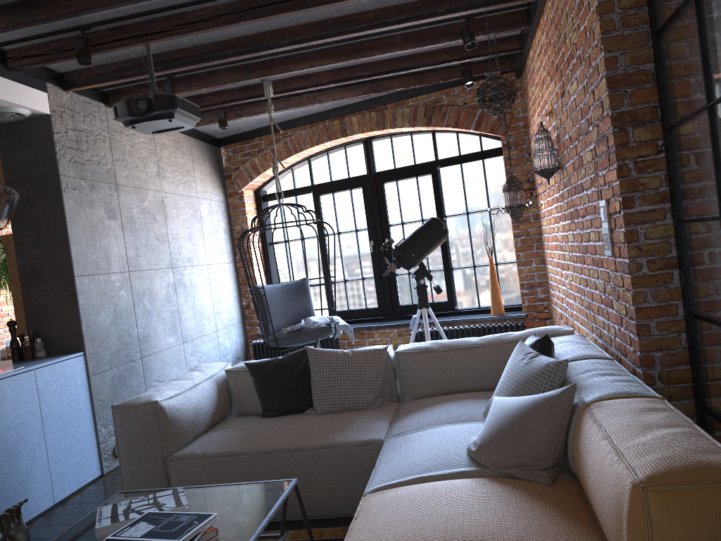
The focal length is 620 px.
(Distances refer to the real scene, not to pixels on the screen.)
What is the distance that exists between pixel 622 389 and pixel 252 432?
188cm

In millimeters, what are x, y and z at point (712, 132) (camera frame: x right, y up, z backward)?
(1162, 468, -2063)

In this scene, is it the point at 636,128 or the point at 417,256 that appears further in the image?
the point at 417,256

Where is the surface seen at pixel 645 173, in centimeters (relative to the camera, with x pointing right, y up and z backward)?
(117, 41, -256)

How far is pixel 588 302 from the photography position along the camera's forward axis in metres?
3.61

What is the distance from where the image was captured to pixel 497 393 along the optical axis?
108 inches

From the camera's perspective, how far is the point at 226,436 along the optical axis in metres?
3.26

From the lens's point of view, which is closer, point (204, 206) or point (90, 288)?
point (90, 288)

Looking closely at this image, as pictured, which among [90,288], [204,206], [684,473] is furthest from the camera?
[204,206]

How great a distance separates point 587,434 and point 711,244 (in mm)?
855

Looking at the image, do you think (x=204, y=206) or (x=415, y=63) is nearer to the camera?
(x=415, y=63)

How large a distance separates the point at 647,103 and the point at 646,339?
97 cm

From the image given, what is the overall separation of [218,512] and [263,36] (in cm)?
298

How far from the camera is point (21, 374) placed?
140 inches

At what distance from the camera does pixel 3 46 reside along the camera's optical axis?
11.9 ft

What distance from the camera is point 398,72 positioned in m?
4.89

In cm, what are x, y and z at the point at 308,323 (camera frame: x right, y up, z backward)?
(-41, -39, -494)

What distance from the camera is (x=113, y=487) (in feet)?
12.8

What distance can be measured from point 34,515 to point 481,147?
4.62m

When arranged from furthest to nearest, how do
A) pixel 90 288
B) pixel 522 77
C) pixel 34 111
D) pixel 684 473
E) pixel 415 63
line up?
1. pixel 522 77
2. pixel 415 63
3. pixel 90 288
4. pixel 34 111
5. pixel 684 473

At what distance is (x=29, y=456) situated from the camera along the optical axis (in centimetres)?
353

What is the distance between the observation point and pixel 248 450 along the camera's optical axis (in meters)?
3.04

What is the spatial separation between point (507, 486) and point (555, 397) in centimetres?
36
